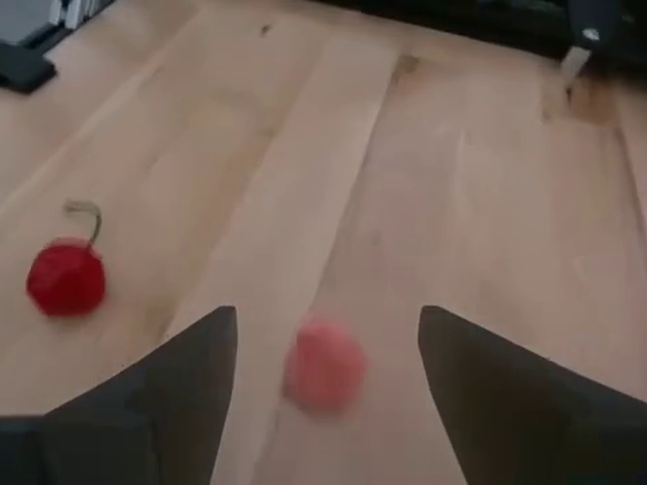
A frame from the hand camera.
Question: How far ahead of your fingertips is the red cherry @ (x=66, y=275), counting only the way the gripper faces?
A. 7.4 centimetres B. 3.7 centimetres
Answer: B

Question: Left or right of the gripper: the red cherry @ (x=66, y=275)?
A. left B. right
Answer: A

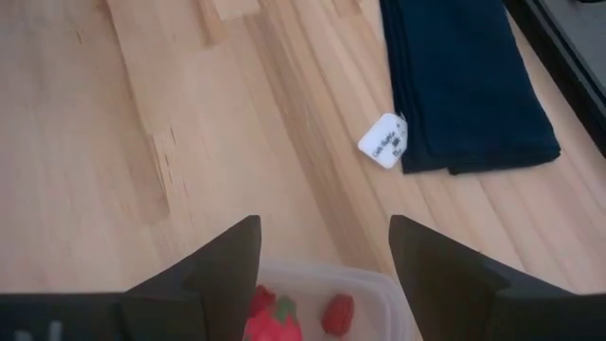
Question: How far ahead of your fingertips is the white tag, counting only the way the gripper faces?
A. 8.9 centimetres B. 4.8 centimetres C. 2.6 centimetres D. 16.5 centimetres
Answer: D

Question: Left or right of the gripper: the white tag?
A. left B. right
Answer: B

